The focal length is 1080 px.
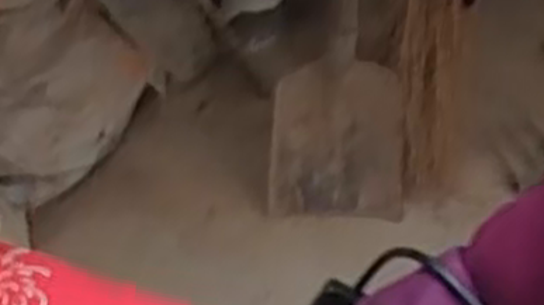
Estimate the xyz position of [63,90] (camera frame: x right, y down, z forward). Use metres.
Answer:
(-0.316, -0.094, 1.627)

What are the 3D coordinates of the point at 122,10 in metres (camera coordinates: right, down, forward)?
(-0.238, -0.226, 1.718)

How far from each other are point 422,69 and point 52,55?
25.75 inches

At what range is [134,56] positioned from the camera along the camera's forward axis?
1772 millimetres

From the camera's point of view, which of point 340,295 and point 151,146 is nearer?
point 340,295

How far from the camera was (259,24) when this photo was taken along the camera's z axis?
76.83 inches

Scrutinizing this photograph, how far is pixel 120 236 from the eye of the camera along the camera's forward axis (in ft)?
5.543

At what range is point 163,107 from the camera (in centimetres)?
184.7

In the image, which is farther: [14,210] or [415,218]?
[415,218]

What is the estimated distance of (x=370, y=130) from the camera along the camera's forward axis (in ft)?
6.039

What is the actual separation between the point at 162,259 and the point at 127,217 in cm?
8.9

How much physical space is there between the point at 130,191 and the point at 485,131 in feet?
2.227

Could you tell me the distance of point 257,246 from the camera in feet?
5.969

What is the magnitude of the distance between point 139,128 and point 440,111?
21.16 inches

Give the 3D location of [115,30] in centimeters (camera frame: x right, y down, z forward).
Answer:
(-24.9, -19.5, 171.8)

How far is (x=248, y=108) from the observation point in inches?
77.10

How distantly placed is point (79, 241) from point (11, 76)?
29.2 centimetres

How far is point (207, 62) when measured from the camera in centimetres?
189.8

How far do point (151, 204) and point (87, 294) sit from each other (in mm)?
604

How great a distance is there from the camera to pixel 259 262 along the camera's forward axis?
5.863ft

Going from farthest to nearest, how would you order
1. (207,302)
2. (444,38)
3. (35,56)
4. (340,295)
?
(444,38)
(207,302)
(35,56)
(340,295)

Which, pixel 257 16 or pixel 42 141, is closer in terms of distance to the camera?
pixel 42 141

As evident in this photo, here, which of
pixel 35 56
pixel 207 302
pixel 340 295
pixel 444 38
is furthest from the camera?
pixel 444 38
